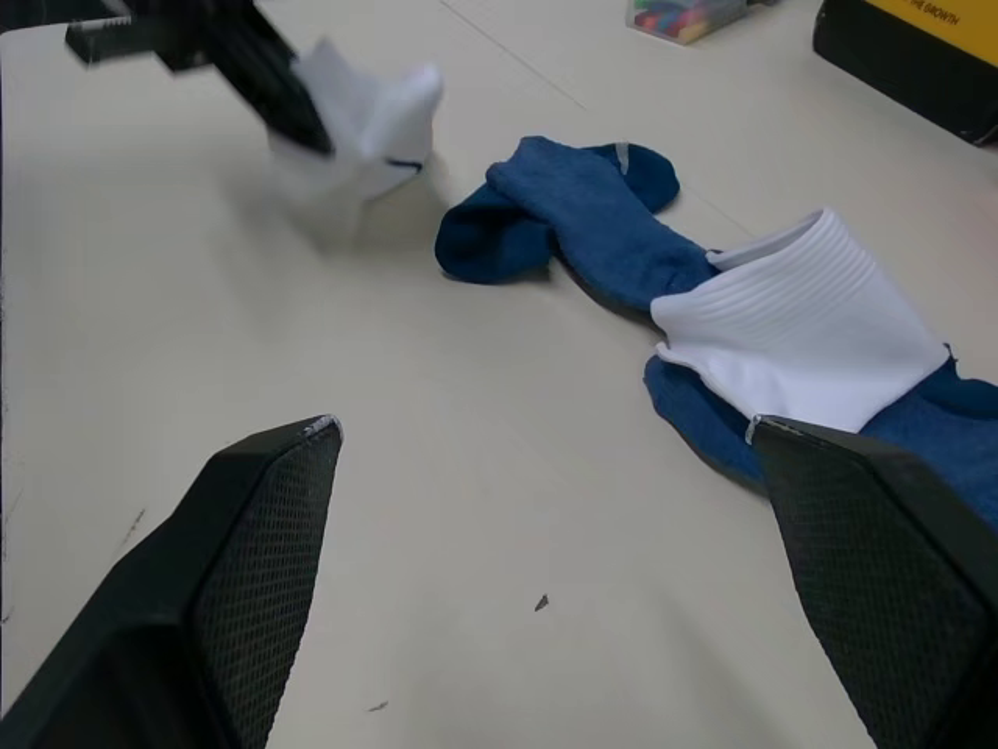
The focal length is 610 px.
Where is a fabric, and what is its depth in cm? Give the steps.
Location: (802, 334)
Edge pixels: (720, 252), (863, 424)
Size in pixels = √((863 − 720)² + (424 − 252)²) = 224 px
True size ≈ 10.0 cm
Distance from the camera = focal length × true size ÷ size in pixels = 610 × 10.0 ÷ 224 = 27.2 cm
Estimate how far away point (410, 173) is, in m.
0.340
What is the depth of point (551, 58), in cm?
50.4
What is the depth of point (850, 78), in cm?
50.5
